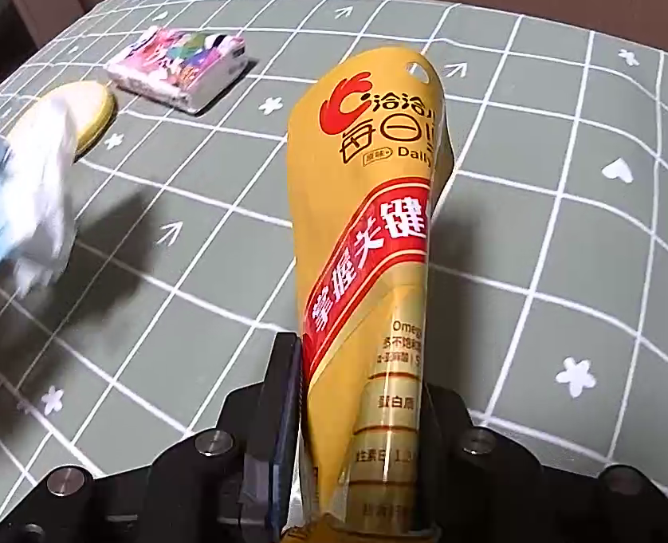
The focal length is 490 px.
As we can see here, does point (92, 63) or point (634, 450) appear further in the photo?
point (92, 63)

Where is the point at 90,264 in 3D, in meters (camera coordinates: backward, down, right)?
(-0.231, -0.001, -0.125)

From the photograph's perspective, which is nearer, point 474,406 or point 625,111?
point 474,406

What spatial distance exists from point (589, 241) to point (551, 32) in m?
0.15

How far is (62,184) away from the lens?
0.17m

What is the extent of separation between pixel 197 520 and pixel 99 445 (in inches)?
5.52

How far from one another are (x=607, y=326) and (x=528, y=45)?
175 millimetres

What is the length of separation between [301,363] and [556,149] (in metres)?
0.16

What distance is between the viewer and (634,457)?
14.0 cm

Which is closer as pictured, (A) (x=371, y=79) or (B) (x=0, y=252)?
(A) (x=371, y=79)

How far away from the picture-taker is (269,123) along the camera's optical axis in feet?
0.85

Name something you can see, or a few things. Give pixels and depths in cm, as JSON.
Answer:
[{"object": "tall yellow snack pouch", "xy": [373, 256], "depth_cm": 9.1}]

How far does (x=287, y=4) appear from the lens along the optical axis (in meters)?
0.33

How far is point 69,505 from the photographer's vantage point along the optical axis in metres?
0.06

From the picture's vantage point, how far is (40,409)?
0.19 m

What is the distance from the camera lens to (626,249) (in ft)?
0.57

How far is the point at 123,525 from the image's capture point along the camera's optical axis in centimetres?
6.6

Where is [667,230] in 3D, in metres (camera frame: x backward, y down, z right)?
(-0.181, -0.014, 0.147)
